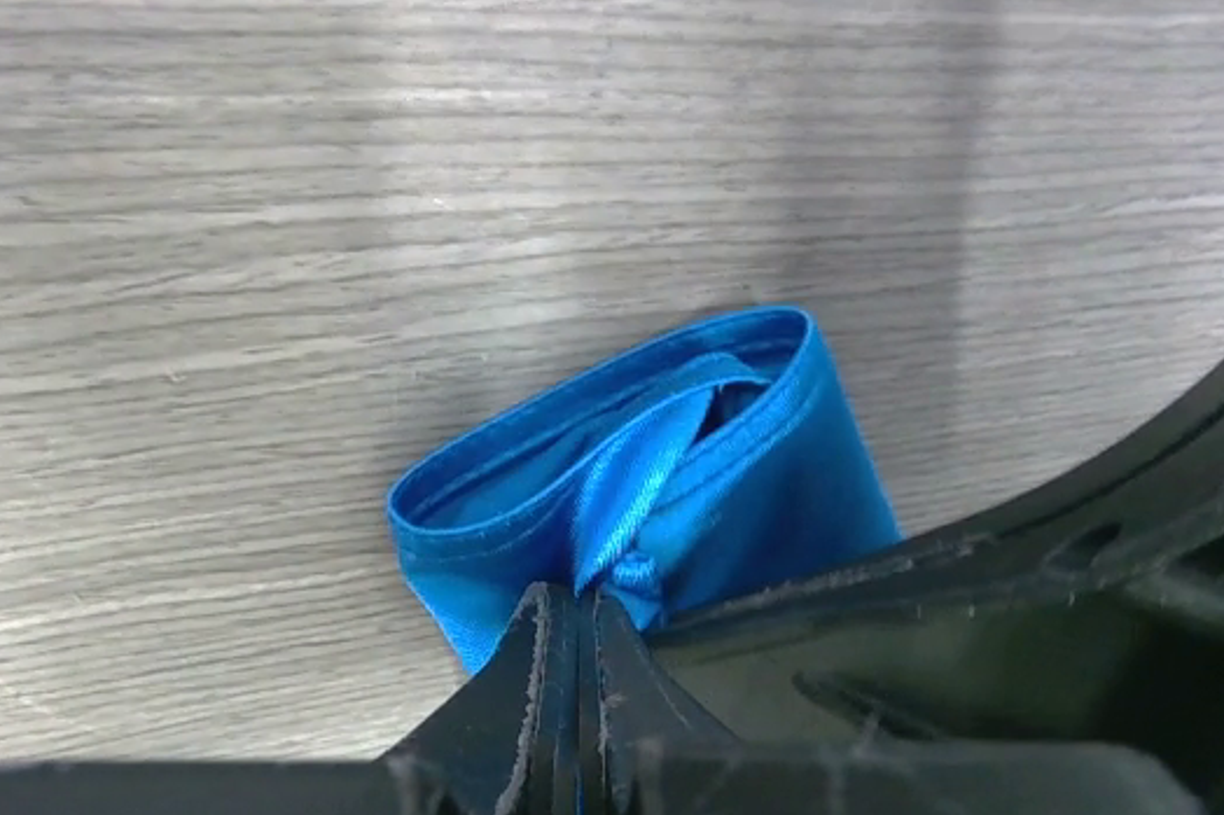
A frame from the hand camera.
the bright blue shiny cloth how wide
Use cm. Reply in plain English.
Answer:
Best guess: 4.2 centimeters.
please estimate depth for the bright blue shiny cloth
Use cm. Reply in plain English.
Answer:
It's about 14.9 centimeters away.
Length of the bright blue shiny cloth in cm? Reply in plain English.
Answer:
Maybe 8.0 centimeters.
